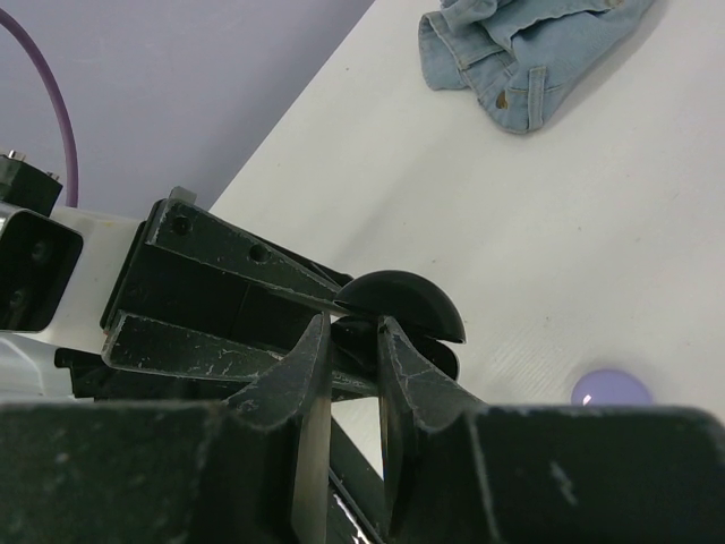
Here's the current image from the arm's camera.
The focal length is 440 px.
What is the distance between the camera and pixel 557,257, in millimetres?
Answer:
Its depth is about 365mm.
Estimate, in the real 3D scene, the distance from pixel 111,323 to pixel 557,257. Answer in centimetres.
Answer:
Roughly 32.6cm in a straight line.
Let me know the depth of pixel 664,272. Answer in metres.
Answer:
Roughly 0.322m from the viewpoint.
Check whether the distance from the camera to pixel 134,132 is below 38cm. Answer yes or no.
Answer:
no
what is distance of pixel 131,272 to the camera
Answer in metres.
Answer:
Roughly 0.174m from the viewpoint.
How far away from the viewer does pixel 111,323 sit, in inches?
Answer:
Close to 6.8in.
